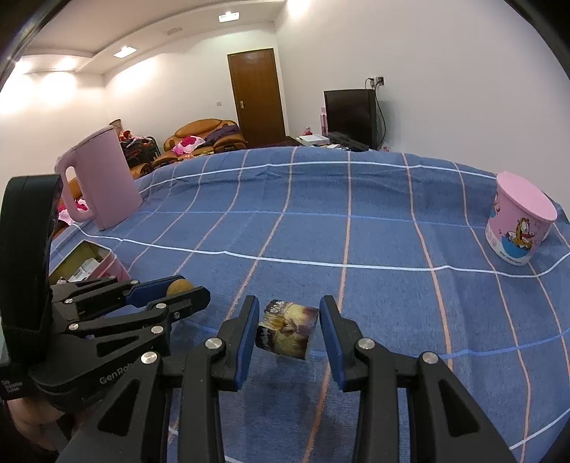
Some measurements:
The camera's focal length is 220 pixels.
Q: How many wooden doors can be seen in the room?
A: One door
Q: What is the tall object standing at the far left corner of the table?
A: A pink pitcher with a handle
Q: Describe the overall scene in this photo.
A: A black gripper reaches over a table covered with a blue cloth that has white and brown stripes, and a small picture-covered block is near its fingertips. A pink pitcher and a pink cup with a cartoon picture stand on the table. Behind it are white walls, a brown door, brown leather-like seating and a black screen.
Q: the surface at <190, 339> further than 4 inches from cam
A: Yes
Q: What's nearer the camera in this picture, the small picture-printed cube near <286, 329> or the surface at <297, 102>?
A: small picture-printed cube near <286, 329>
